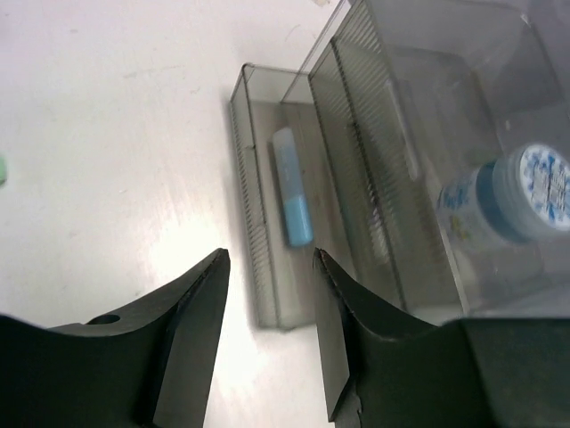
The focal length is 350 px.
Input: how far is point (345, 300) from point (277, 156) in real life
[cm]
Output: 27.5 cm
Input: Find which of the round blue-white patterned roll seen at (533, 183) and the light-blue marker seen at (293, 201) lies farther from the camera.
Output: the light-blue marker
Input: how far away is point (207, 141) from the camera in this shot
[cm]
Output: 34.6 cm
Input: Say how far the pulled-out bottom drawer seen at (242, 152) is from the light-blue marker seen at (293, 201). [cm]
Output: 6.8 cm
